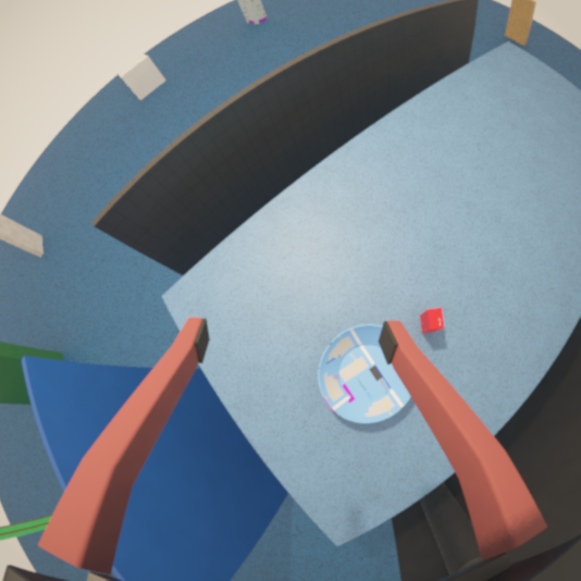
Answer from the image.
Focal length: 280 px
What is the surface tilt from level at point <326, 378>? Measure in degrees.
51
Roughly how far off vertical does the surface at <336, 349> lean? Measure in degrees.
40
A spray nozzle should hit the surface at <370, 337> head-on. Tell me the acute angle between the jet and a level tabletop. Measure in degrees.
42
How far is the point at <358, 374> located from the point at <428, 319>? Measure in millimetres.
134
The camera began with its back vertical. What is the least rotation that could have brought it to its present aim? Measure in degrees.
71
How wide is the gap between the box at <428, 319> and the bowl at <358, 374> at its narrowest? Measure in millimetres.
34
